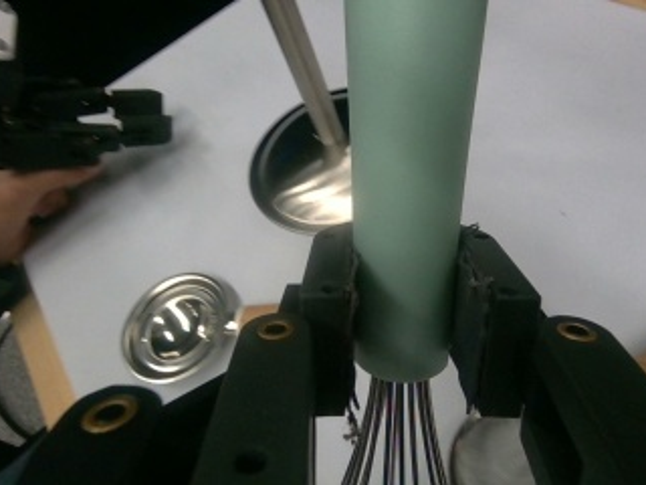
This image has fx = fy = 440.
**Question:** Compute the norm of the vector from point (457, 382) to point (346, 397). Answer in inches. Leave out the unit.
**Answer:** 6.7

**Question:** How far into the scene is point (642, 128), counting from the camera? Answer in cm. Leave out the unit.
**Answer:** 27.4

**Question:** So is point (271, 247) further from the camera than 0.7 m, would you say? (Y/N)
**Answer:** N

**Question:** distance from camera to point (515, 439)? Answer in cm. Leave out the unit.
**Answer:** 20.6

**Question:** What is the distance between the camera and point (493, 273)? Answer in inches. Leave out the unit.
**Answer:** 3.1

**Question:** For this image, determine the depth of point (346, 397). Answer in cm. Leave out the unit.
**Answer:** 7.9

